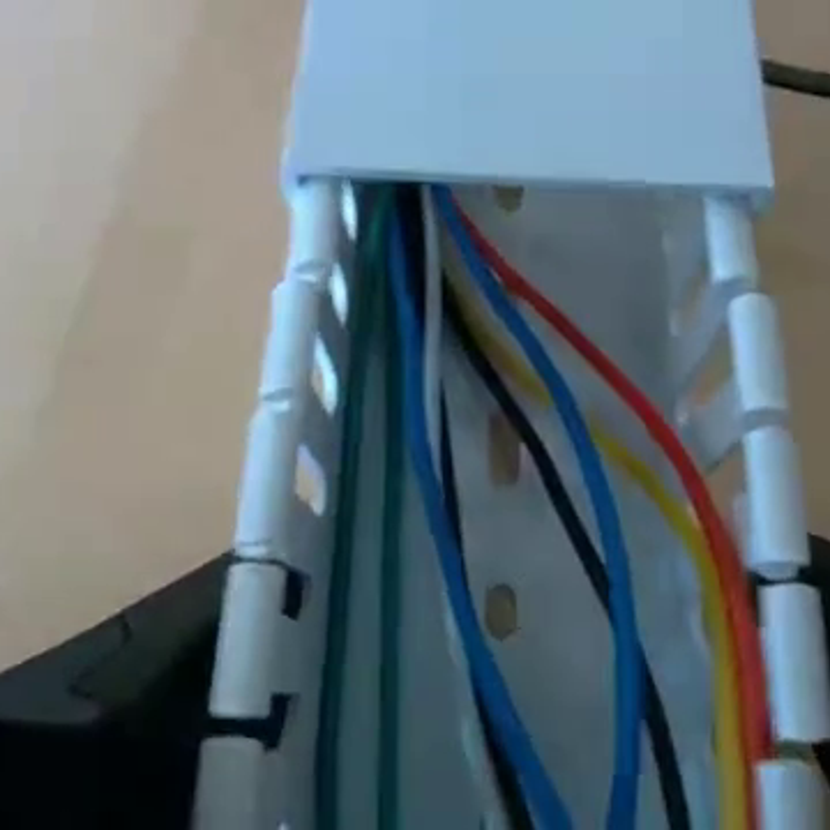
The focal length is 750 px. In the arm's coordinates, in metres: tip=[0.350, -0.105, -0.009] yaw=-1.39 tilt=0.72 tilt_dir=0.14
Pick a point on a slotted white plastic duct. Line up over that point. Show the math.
Slotted white plastic duct: pixel (614, 282)
Where the gripper would land: (530, 563)
Offset right in the picture ≈ 0.016 m
Offset up in the picture ≈ 0.049 m
Picture right, in the arm's axes = (cos(yaw), sin(yaw)) = (cos(-1.39), sin(-1.39)) = (0.180, -0.984)
Picture up, in the arm's axes = (-sin(yaw), cos(yaw)) = (0.984, 0.180)
Move = offset right × picture right + offset up × picture up = 0.016 × (0.180, -0.984) + 0.049 × (0.984, 0.180) = (0.051, -0.007) m
Target = tip + move = (0.350, -0.105) + (0.051, -0.007) = (0.401, -0.112) m
Length of the move = √(0.051² + (-0.007)²) = 0.051 m
Lined up already (within 0.02 m)? 0.051 ≥ 0.02, so no
